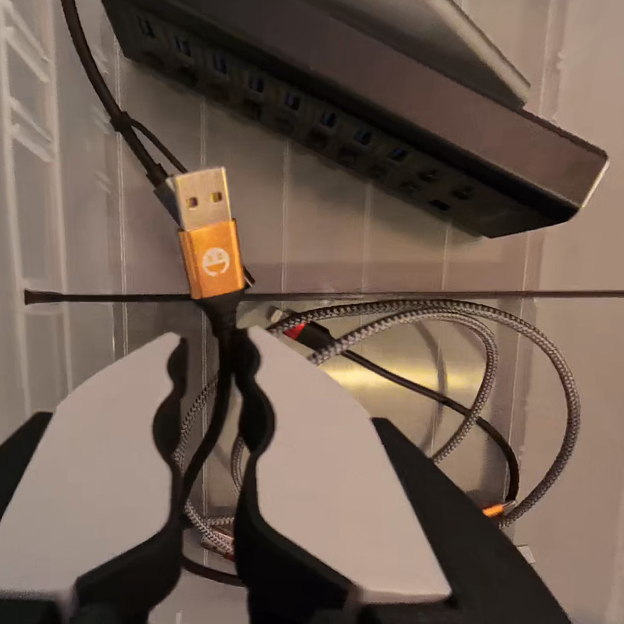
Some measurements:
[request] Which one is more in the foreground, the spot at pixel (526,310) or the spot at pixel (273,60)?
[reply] The spot at pixel (273,60).
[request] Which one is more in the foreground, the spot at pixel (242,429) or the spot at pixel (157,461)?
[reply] The spot at pixel (157,461).
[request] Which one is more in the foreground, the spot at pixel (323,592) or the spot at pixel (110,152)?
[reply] The spot at pixel (323,592).
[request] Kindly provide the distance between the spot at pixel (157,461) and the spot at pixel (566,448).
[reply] ~7.0 inches.
